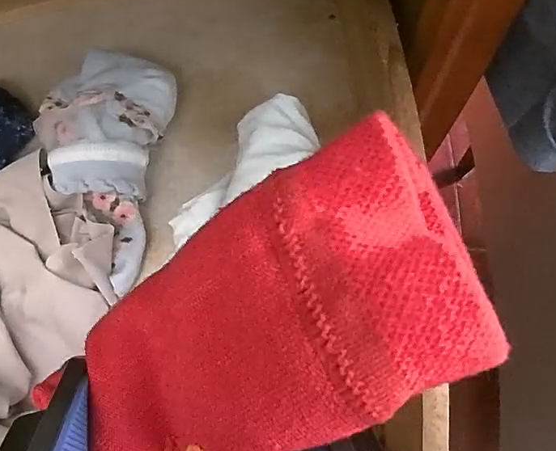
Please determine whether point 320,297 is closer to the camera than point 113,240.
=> Yes.
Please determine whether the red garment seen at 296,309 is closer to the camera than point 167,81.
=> Yes.
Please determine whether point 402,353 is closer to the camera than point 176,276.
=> Yes.
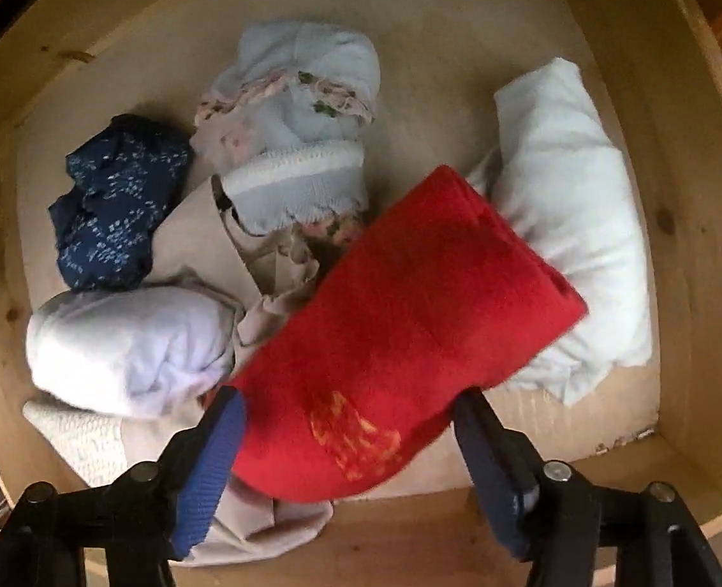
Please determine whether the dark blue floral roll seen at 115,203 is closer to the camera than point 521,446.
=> No.
